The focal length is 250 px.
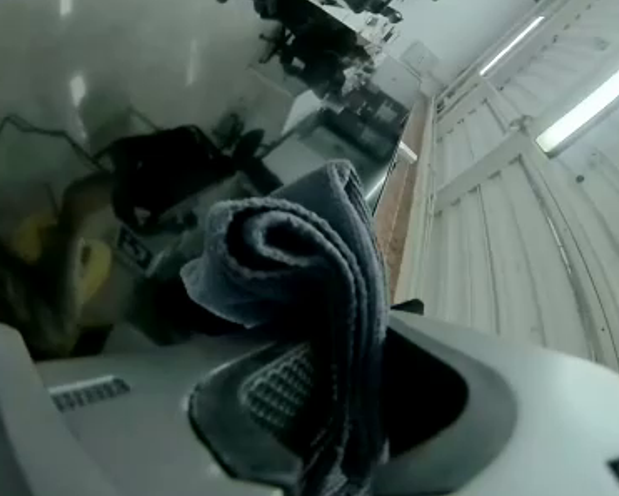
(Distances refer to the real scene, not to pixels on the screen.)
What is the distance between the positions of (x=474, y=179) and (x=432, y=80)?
12.418ft

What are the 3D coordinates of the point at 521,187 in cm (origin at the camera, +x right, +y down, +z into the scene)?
(159.5, -38.9, 146.7)

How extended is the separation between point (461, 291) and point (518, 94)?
8.757ft

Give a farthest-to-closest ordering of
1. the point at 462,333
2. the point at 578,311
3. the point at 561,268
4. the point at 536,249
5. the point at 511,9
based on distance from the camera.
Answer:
the point at 511,9 > the point at 536,249 > the point at 561,268 > the point at 578,311 > the point at 462,333

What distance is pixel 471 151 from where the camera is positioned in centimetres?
245.6

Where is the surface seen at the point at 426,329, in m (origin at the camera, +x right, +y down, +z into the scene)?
(0.045, 0.034, 0.095)

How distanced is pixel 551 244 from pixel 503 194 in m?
0.735

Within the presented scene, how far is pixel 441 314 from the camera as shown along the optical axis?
161.5 centimetres

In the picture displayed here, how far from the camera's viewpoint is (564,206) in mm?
1039

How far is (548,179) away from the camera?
4.054 ft

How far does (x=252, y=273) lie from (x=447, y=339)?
0.243 feet

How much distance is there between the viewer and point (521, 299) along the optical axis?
3.631 feet

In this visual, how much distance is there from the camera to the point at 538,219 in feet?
3.979

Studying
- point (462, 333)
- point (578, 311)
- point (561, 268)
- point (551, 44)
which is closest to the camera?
point (462, 333)

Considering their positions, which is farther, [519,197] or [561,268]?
[519,197]

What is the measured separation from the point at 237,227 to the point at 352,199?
4.4 cm

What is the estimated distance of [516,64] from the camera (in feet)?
7.436

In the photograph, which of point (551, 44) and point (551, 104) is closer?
point (551, 104)

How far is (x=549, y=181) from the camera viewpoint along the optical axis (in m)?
1.216

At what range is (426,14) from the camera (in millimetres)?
3200

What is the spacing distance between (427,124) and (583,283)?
3.437 m

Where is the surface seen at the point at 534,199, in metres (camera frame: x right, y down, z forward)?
(1.534, -0.263, 1.299)

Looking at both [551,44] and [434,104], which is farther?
[434,104]
